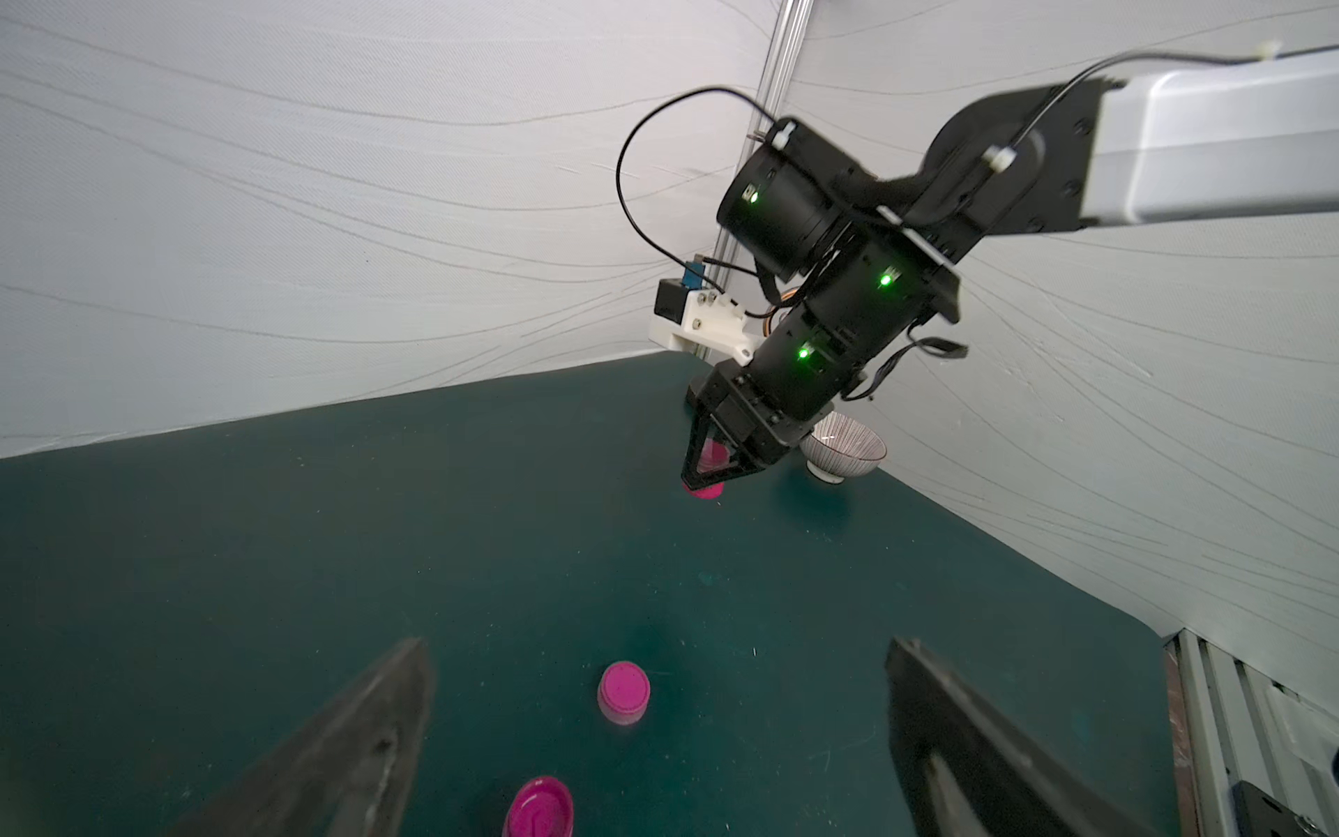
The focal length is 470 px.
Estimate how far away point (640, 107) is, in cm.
59.9
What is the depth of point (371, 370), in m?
0.507
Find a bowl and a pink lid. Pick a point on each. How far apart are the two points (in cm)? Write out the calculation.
Bowl: at (844, 448), depth ~ 61.4 cm
Pink lid: at (541, 806), depth ~ 22.7 cm
Offset in the image plane ~ 32.4 cm
Depth offset = 61.4 - 22.7 = 38.7 cm
Straight-line distance = sqrt(offset in the image plane**2 + depth offset**2) = sqrt(32.4**2 + 38.7**2) = 50.5 cm
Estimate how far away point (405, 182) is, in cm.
45.2
